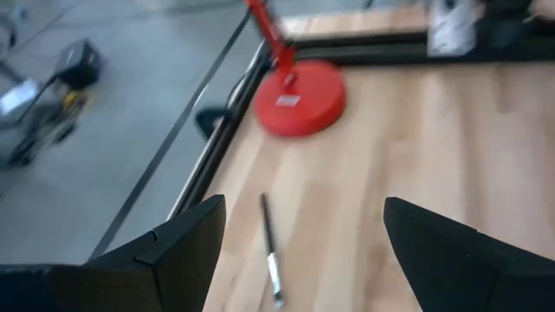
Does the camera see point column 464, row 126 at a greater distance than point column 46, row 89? No.
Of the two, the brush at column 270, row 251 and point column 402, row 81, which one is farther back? The more distant is point column 402, row 81.
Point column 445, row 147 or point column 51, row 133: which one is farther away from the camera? I think point column 51, row 133.
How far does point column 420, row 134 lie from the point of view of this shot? Looks like 36.1 centimeters.
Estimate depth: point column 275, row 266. Depth: 30.9 centimeters.
